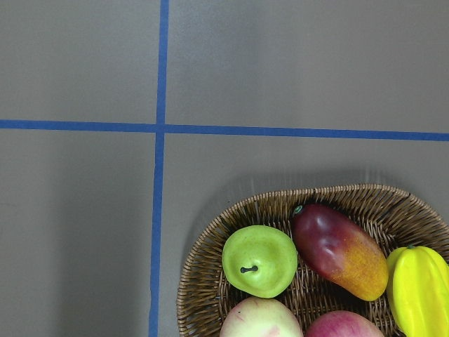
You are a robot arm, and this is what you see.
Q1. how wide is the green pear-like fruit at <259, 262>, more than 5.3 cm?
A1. Yes.

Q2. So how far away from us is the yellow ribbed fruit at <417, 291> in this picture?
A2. 31.4 cm.

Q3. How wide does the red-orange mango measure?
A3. 6.1 cm.

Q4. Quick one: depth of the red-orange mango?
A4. 31.3 cm.

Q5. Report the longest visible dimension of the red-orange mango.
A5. 11.1 cm.

